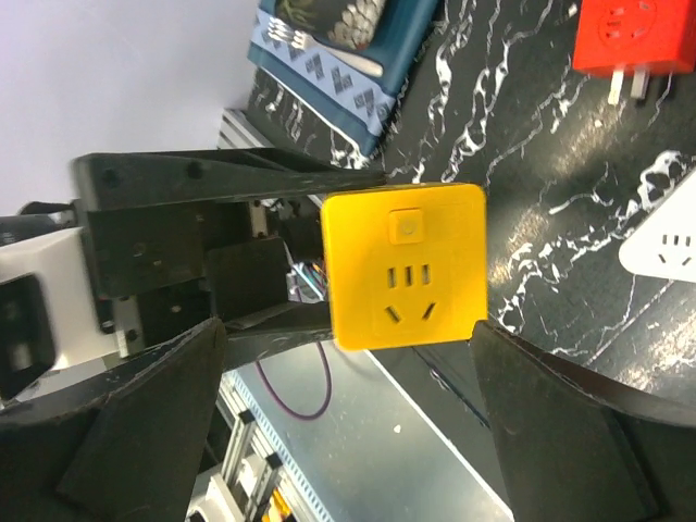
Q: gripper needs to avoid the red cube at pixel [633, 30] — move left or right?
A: left
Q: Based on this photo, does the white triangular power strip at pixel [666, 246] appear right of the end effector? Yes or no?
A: yes
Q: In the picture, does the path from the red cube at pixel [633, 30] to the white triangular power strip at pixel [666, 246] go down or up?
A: down
